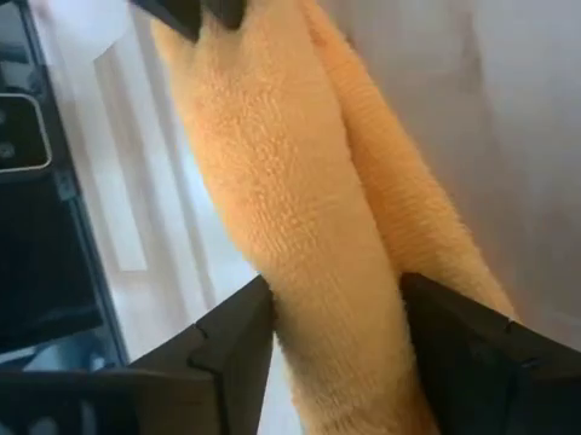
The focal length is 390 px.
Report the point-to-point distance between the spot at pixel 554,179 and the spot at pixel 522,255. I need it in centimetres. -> About 2.1 centimetres apart.
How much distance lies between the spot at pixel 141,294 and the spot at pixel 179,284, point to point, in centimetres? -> Roughly 4.3 centimetres.
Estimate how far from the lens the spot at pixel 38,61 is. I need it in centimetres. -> Close to 25.0 centimetres.
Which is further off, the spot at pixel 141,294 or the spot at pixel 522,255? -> The spot at pixel 141,294, by depth.
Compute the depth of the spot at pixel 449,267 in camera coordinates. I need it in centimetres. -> It's about 9.6 centimetres away.
